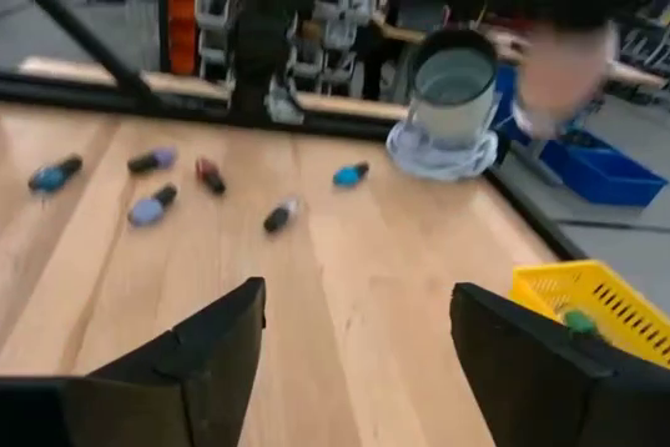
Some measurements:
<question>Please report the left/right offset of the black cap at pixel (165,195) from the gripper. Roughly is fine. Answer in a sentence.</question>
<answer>Centering the tool tip on the black cap at pixel (165,195) calls for a sideways translation of 7 inches left.</answer>
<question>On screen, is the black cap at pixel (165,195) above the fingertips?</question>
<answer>Yes.</answer>
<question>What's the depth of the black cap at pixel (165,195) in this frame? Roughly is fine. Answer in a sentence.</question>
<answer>The camera is separated from the black cap at pixel (165,195) by 17 inches.</answer>
